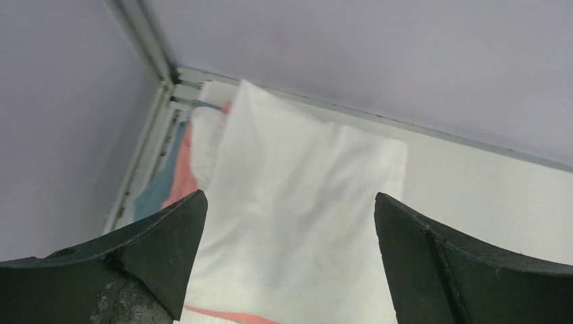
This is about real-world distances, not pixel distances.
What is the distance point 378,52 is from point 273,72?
5.45 inches

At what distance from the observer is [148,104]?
1.353 feet

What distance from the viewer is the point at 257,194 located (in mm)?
316

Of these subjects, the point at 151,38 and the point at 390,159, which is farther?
the point at 390,159

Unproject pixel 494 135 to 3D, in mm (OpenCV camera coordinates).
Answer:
(305, -44, 433)

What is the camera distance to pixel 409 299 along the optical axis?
0.339 ft

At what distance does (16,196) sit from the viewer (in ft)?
0.810

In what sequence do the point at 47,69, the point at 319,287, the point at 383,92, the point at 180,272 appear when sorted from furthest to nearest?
the point at 383,92, the point at 319,287, the point at 47,69, the point at 180,272

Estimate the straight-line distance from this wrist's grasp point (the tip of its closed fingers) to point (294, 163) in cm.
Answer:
19.2

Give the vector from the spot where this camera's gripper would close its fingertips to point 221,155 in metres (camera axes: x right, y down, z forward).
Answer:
(-0.076, -0.028, 0.172)

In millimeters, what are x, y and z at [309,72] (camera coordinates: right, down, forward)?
(23, -117, 369)

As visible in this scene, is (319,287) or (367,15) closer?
(367,15)

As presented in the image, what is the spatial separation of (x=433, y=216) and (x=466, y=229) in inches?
2.06

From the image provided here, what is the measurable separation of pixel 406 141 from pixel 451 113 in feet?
0.232

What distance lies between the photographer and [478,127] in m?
0.420

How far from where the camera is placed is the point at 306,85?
399mm

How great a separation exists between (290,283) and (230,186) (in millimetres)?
128

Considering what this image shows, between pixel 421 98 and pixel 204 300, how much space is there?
1.141 ft

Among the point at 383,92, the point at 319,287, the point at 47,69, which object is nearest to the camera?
the point at 47,69

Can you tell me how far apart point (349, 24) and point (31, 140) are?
0.995 feet

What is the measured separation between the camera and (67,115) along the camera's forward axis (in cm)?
28.3

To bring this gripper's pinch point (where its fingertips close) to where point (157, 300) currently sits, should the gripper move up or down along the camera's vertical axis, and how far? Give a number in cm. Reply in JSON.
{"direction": "down", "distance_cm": 2.7}

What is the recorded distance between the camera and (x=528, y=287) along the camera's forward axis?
0.052 metres

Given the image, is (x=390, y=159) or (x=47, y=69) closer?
(x=47, y=69)

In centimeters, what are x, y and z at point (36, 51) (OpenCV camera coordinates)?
(-20.6, -9.1, 23.3)

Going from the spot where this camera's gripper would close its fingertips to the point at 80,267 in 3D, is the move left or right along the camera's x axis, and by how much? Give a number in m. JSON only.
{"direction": "left", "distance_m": 0.043}

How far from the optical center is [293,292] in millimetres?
327
